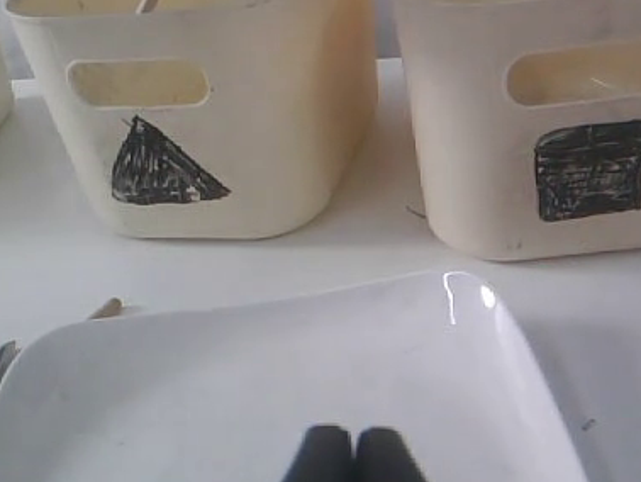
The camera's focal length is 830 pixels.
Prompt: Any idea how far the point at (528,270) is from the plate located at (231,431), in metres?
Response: 0.161 metres.

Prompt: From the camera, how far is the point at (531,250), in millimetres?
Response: 395 millimetres.

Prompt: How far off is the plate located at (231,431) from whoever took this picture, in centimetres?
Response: 33.3 centimetres.

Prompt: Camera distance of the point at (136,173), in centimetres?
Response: 43.3 centimetres.

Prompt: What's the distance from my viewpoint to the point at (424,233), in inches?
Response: 17.2 inches.

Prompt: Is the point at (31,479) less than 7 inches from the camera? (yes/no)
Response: No.

